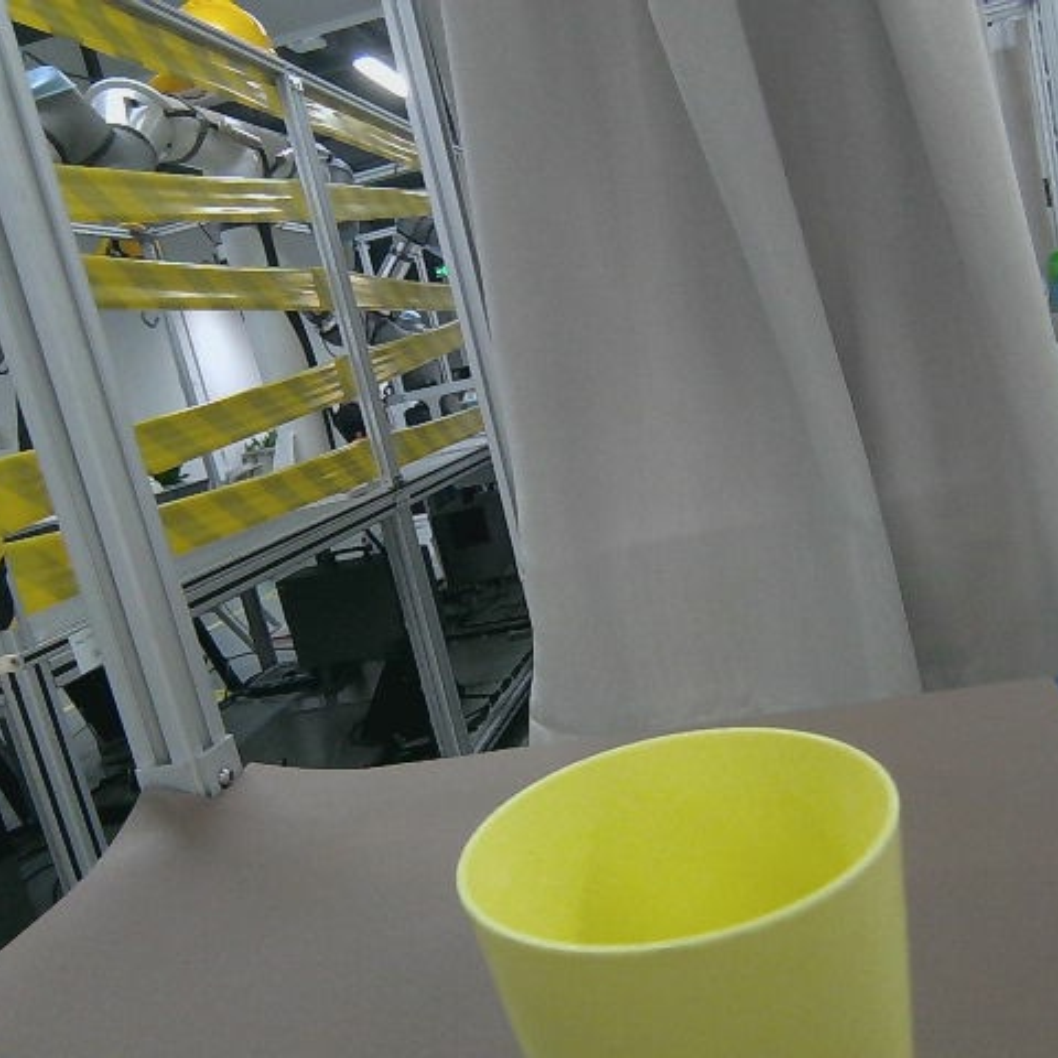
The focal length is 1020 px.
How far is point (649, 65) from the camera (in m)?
0.921
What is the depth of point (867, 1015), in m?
0.158
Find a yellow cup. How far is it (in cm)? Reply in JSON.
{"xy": [684, 893], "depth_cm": 21.3}
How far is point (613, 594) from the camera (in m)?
1.019
